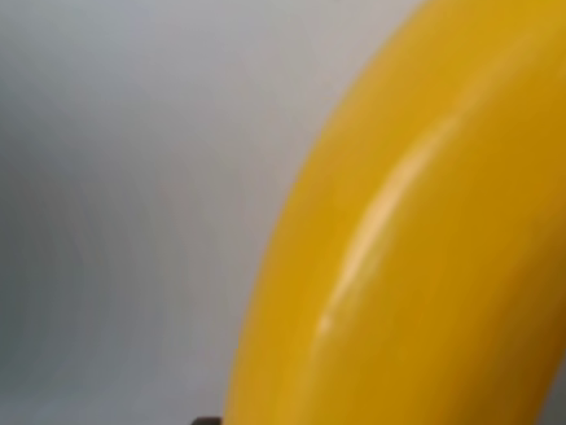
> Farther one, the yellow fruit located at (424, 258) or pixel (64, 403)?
pixel (64, 403)
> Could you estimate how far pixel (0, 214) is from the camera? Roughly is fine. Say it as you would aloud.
five inches
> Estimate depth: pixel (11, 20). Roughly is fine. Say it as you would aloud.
four inches
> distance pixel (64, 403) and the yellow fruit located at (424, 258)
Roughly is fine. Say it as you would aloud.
three inches
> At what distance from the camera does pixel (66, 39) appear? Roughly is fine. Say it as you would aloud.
four inches
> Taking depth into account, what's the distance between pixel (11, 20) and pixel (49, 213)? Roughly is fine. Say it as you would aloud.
one inch
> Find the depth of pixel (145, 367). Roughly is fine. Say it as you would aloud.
five inches
